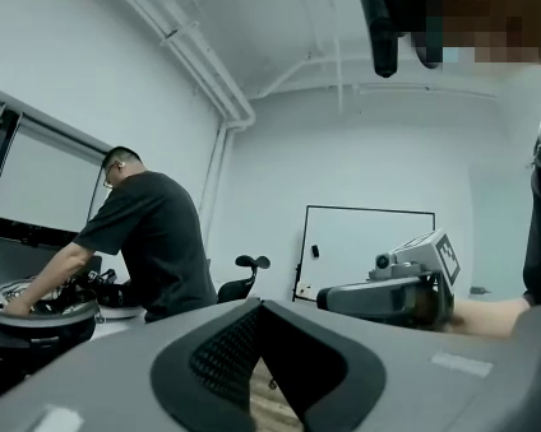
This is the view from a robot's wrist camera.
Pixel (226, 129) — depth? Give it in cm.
239.9cm
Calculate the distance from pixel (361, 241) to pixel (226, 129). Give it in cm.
213.4cm
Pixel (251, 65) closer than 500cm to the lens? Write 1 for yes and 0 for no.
1
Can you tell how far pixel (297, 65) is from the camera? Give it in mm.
1973mm
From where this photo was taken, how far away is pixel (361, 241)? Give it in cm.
174.2cm
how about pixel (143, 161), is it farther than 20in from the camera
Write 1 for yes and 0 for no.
1
